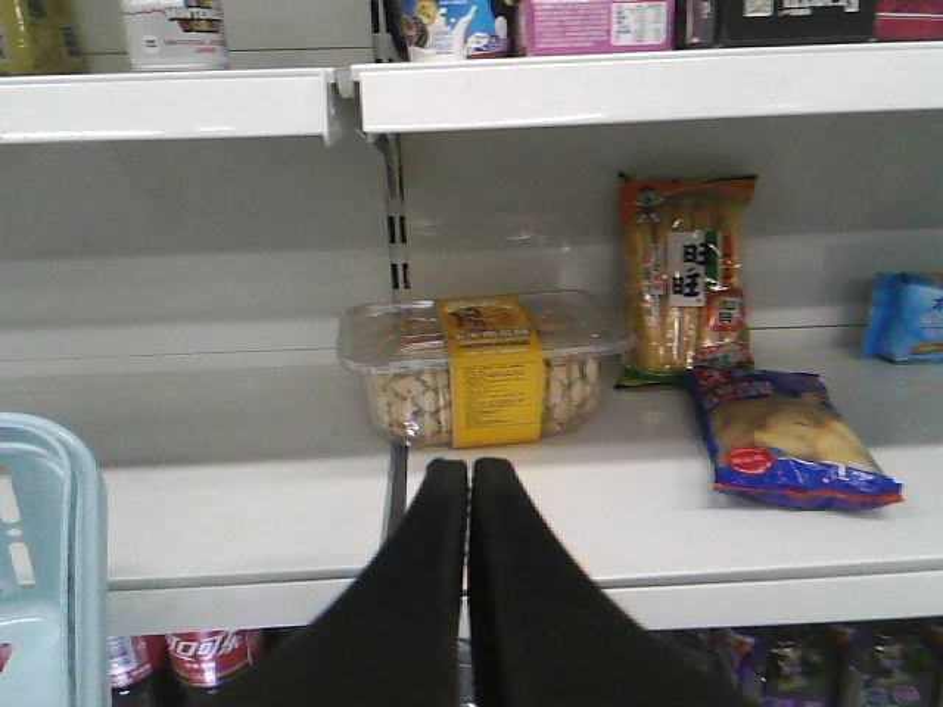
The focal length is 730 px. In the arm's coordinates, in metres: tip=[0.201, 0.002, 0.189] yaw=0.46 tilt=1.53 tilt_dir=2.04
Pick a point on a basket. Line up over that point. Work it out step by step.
Basket: pixel (53, 538)
Spot straight below the gripper: below the picture
Offset right in the picture ≈ -0.172 m
Offset up in the picture ≈ 0.142 m
Picture right, in the arm's axes = (cos(yaw), sin(yaw)) = (cos(0.46), sin(0.46)) = (0.896, 0.444)
Picture up, in the arm's axes = (-sin(yaw), cos(yaw)) = (-0.444, 0.896)
Move = offset right · picture right + offset up · picture up = -0.172 · (0.896, 0.444) + 0.142 · (-0.444, 0.896) = (-0.217, 0.051) m
Goal = tip + move = (0.201, 0.002) + (-0.217, 0.051) = (-0.016, 0.053) m
Distance to move = √((-0.217)² + 0.051²) = 0.223 m
Already lined up (within 0.02 m)? 0.223 ≥ 0.02, so no
